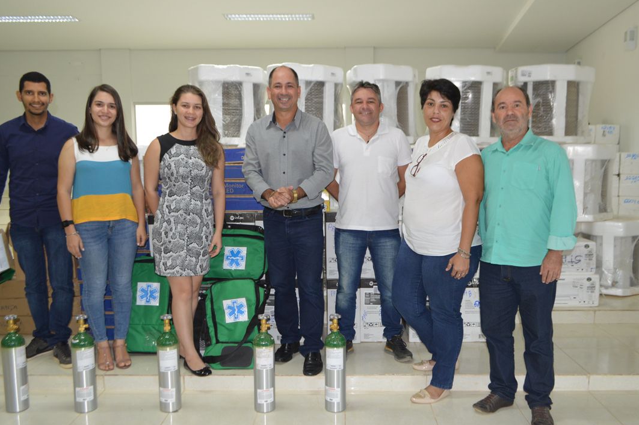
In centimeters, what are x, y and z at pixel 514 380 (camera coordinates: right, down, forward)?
(97, 83, 247)

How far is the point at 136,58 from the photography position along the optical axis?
32.4 feet

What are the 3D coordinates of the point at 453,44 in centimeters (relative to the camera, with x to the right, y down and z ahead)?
(250, -312, 938)

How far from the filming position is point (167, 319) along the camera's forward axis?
2.48 metres

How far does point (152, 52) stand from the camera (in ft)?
32.3

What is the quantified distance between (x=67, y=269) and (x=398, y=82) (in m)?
2.43

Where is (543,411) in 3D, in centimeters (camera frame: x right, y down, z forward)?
(104, 92, 230)

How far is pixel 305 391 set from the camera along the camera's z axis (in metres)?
2.75

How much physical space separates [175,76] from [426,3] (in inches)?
204

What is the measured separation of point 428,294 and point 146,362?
1.71 metres

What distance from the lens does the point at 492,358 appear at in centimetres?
244

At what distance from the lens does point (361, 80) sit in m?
3.60

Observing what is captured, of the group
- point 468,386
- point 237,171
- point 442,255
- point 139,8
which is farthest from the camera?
point 139,8

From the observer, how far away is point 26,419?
2.52m

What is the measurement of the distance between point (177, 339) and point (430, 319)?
1.30m

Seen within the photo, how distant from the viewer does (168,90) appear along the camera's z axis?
9.90 m

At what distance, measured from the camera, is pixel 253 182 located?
2.64 metres

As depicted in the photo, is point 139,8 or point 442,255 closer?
point 442,255

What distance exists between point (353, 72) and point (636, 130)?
15.4ft

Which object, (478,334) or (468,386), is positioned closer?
(468,386)

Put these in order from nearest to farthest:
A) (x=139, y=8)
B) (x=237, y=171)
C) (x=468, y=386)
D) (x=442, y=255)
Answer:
1. (x=442, y=255)
2. (x=468, y=386)
3. (x=237, y=171)
4. (x=139, y=8)

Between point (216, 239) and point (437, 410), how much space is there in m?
1.45

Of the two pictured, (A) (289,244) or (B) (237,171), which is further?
(B) (237,171)
